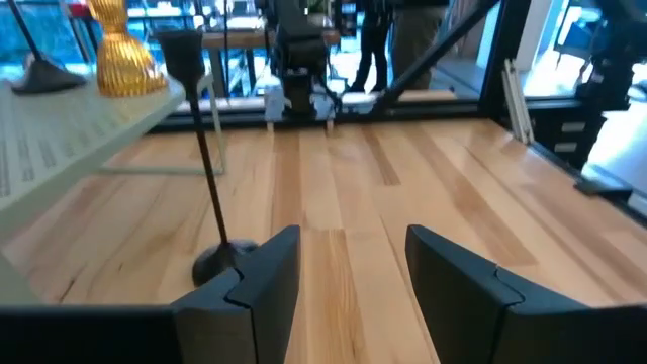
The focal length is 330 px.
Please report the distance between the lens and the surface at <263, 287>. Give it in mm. 65 millimeters
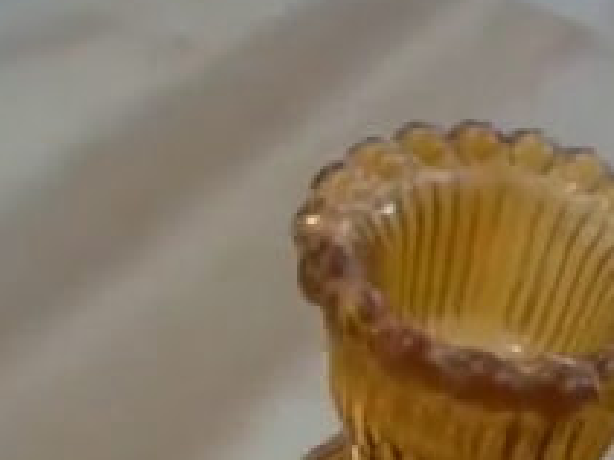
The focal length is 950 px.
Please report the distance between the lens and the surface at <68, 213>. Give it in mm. 244 millimeters
